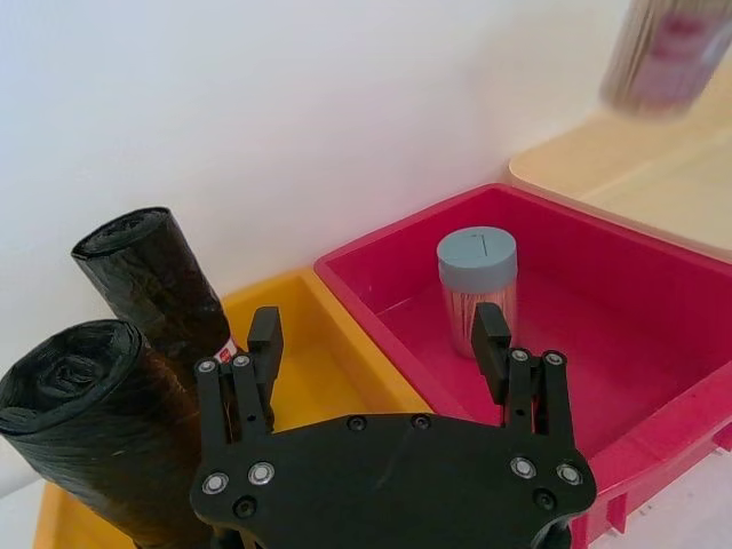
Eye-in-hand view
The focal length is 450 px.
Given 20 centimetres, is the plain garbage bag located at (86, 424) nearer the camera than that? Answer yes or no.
Yes.

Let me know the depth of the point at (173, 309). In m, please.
About 0.242 metres.

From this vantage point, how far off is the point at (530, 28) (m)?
About 0.397 metres.

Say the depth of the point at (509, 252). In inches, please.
About 12.4 inches.

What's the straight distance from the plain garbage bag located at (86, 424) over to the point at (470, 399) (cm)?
About 24.9 centimetres.

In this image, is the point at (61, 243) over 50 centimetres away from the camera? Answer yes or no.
No.

